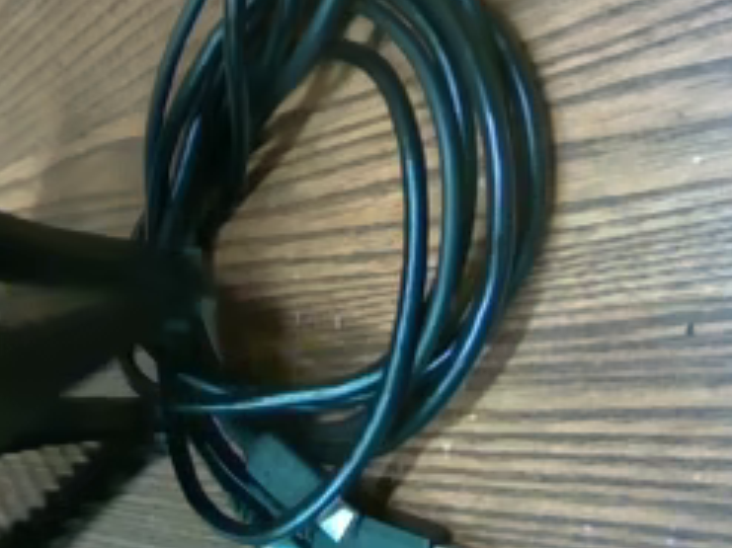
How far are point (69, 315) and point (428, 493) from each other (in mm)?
85

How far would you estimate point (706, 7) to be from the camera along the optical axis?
0.175 meters

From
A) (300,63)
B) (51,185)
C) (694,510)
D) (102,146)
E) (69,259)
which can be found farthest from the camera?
(51,185)

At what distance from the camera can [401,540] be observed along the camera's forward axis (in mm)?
207

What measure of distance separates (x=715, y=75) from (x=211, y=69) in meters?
0.111

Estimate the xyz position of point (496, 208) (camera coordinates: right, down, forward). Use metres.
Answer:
(0.023, -0.012, 0.191)

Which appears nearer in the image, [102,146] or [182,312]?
[182,312]

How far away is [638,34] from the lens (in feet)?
0.599

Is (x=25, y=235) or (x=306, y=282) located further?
(x=306, y=282)

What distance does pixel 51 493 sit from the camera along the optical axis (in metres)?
0.218

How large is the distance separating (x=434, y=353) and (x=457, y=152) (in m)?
0.040

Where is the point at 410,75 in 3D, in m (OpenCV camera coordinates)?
(0.009, -0.043, 0.214)

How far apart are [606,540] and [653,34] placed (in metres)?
0.090

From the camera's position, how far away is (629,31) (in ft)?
0.602

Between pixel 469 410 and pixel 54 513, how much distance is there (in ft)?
0.315

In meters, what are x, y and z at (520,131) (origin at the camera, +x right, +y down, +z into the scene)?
(0.028, -0.027, 0.192)

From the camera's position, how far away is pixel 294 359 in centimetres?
23.7

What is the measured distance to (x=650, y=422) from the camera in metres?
0.183

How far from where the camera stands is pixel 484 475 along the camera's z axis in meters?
0.204

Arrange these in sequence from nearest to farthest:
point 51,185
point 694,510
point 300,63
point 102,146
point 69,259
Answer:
point 694,510 < point 69,259 < point 300,63 < point 102,146 < point 51,185

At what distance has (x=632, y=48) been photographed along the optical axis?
183 millimetres

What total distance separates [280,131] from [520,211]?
0.072 m

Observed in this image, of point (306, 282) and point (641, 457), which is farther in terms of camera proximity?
point (306, 282)
